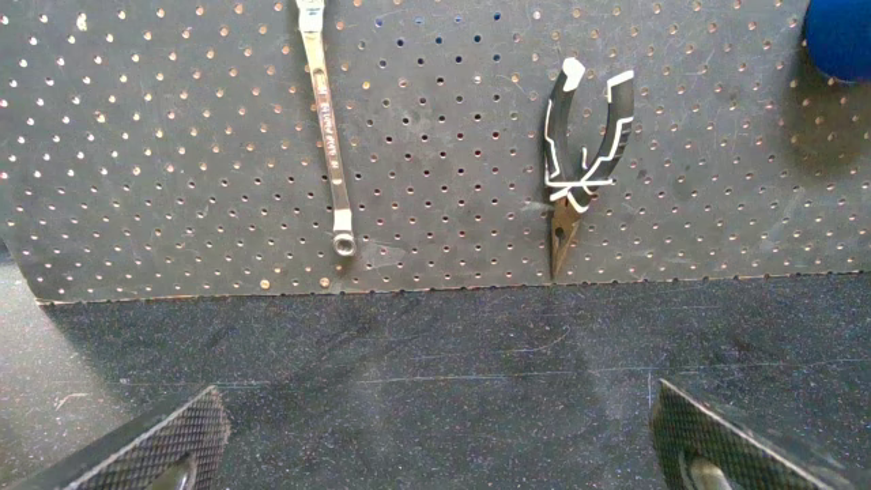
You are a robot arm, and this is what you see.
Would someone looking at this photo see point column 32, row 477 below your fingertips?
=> yes
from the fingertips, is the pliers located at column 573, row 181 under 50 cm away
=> yes
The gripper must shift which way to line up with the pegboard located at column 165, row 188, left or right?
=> left
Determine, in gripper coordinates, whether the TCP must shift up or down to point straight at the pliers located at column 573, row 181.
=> down
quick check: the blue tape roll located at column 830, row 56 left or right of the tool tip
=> right
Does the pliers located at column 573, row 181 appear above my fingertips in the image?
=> yes
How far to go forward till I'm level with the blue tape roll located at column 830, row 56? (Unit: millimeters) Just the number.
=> 257
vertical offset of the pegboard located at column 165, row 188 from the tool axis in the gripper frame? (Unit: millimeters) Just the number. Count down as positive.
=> 38
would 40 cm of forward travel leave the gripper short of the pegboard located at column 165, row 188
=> no
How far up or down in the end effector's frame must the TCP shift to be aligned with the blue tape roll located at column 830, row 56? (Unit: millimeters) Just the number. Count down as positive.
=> -57
